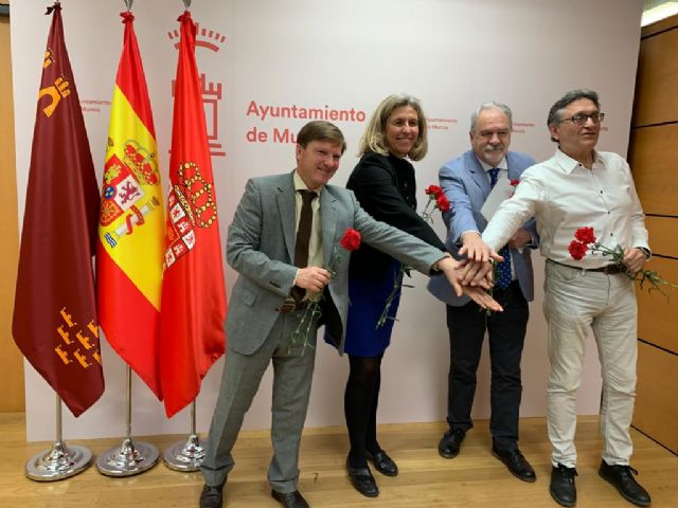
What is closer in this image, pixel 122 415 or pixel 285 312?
pixel 285 312

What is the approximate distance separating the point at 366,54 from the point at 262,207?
138 centimetres

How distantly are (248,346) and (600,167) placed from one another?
1.80 meters

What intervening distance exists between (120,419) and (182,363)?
0.73m

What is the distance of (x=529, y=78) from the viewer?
126 inches

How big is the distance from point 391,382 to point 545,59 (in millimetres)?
2181

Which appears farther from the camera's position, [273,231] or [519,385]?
[519,385]

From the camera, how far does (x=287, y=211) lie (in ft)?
7.02

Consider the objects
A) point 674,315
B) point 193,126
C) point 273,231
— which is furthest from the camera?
point 674,315

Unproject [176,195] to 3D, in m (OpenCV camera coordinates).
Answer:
(-0.79, -0.28, 2.57)

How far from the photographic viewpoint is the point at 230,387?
2.22 metres

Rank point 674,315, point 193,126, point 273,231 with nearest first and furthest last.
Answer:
point 273,231 → point 193,126 → point 674,315

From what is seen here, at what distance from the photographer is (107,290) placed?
253 centimetres

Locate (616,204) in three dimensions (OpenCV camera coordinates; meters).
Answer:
(1.27, -0.23, 2.44)

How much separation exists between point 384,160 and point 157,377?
154 centimetres

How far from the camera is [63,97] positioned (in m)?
2.42

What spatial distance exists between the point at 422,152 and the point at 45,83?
5.82 ft

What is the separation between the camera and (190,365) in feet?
8.51

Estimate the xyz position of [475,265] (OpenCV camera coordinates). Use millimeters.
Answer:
(539, 44, 2098)

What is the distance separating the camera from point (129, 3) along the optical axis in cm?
249

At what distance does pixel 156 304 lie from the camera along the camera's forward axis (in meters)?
2.62

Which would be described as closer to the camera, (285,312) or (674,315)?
(285,312)

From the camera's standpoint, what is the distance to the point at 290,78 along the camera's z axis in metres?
2.95
